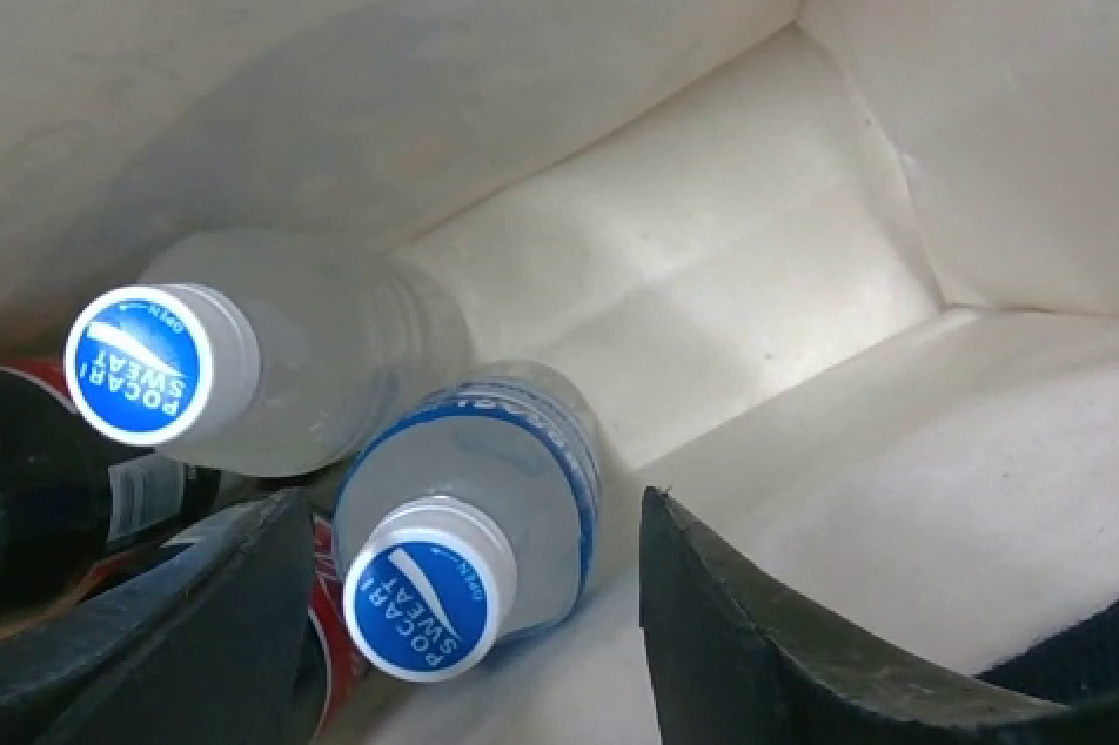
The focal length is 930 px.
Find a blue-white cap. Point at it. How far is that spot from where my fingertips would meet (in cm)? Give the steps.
Where the fingertips would meet: at (471, 511), depth ≈ 14.9 cm
Blue-white cap: at (431, 584), depth ≈ 16.6 cm
Ahead = object depth - fingertip depth = 16.6 - 14.9 = 1.7 cm
Right of the fingertips ≈ -0.8 cm
Down from the fingertips ≈ 1.5 cm
Total distance = √(ahead² + right² + down²) = √(1.7² + (-0.8)² + 1.5²) = 2.4 cm
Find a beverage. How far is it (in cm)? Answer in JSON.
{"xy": [468, 508], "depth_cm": 18.0}
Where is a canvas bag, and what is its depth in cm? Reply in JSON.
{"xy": [812, 142], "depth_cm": 34.6}
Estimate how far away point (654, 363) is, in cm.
36.4
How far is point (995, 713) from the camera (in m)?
0.062
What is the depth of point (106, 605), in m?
0.095
